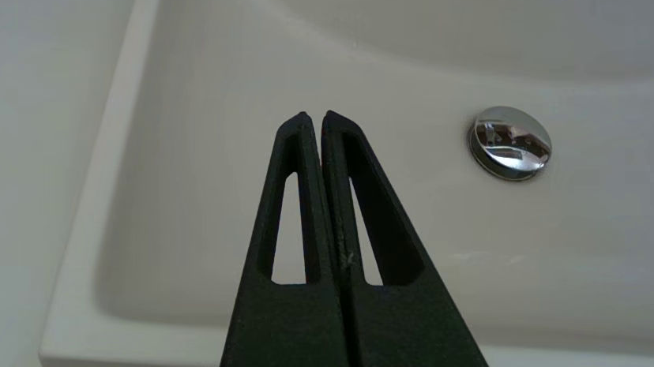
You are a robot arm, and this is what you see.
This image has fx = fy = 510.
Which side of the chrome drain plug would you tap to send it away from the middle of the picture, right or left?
Left
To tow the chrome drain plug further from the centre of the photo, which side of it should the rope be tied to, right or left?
Right
